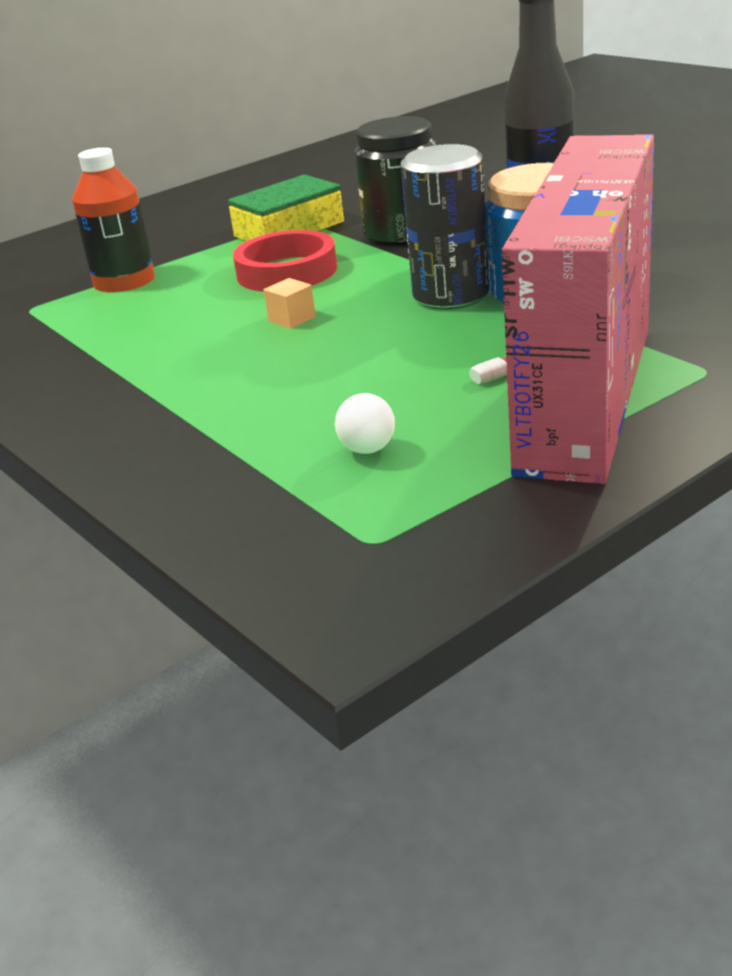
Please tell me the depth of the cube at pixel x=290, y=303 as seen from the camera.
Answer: 94.1 centimetres
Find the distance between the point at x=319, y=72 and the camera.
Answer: 145.5 centimetres
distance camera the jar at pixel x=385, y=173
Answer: 105.3 centimetres
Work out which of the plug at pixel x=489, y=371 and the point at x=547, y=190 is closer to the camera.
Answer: the point at x=547, y=190
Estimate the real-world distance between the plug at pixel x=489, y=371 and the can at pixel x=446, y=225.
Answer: 15.4 centimetres
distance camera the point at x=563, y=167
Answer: 75.1 centimetres
